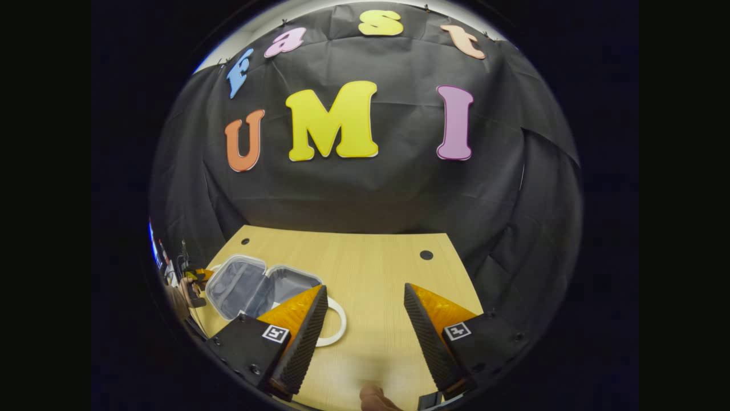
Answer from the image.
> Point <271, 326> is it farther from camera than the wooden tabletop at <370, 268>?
no
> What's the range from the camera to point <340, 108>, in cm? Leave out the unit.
55.0
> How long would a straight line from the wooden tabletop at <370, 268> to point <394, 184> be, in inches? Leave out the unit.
14.2
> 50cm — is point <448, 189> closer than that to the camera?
no
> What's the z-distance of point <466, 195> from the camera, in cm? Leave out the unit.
70.9
